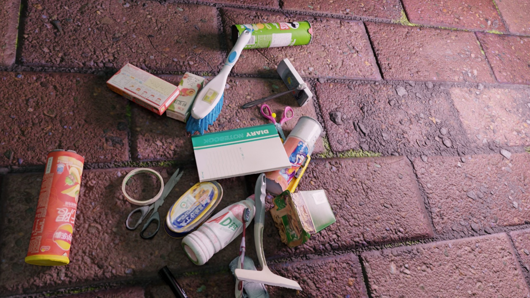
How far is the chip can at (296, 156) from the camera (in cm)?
93.9
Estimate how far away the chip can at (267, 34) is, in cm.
108.6
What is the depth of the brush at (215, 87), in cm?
95.2
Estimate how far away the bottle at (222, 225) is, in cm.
82.2
